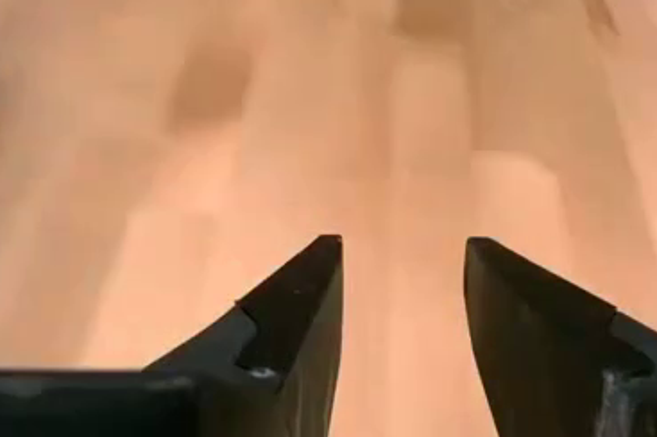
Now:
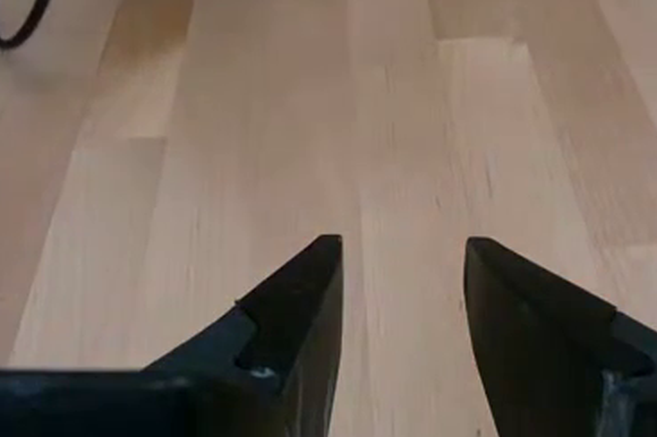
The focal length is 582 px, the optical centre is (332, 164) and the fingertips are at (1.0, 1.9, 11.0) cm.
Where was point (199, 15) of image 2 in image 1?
[255, 95]
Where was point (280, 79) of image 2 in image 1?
[325, 171]
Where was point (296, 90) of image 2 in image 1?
[339, 184]
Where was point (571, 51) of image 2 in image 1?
[595, 184]
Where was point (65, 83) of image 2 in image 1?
[126, 143]
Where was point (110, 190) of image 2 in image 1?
[162, 260]
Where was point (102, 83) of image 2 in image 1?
[161, 149]
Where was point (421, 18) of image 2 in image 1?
[460, 126]
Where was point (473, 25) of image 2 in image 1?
[508, 140]
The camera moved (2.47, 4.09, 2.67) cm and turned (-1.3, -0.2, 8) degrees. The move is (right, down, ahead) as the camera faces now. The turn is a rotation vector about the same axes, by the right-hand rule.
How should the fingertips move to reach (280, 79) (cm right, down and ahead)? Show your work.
Match in image 1: (325, 171)
Lens distortion: small
Without the rotation = (325, 171) rotated by (1.3, 0.2, -8) degrees = (327, 159)
Shift in y = 159 - 79 = 80 px
Pixels from centre = 159 - 164 = -5 px
Depth = (focal length * move down - pixels from centre * move ahead) / shift = (582 * 4.09 - (-5) * 2.67) / 80 = (2380.38 - (-13.35)) / 80 = 2393.73 / 80 = 29.9 cm
Right of the camera = (x - centre x) * depth / focal length = (280 - 332) * 29.9 / 582 = -2.7 cm
Down from the camera = (y - centre y) * depth / focal length = (79 - 164) * 29.9 / 582 = -4.4 cm
From the fingertips = (right, down, depth) - fingertips = (-2.7, -4.4, 29.9) - (1.0, 1.9, 11.0) = (-3.7, -6.3, 18.9) cm
Would the fingertips close on that exact spot? no
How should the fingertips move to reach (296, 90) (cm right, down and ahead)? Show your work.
Match in image 1: (339, 184)
Lens distortion: small
Without the rotation = (339, 184) rotated by (1.3, 0.2, -8) degrees = (343, 170)
Shift in y = 170 - 90 = 80 px
Pixels from centre = 170 - 164 = 6 px
Depth = (focal length * move down - pixels from centre * move ahead) / shift = (582 * 4.09 - 6 * 2.67) / 80 = (2380.38 - 16.02) / 80 = 2364.36 / 80 = 29.6 cm
Right of the camera = (x - centre x) * depth / focal length = (296 - 332) * 29.6 / 582 = -1.8 cm
Down from the camera = (y - centre y) * depth / focal length = (90 - 164) * 29.6 / 582 = -3.8 cm
From the fingertips = (right, down, depth) - fingertips = (-1.8, -3.8, 29.6) - (1.0, 1.9, 11.0) = (-2.8, -5.7, 18.6) cm
Would the fingertips close on that exact spot? no
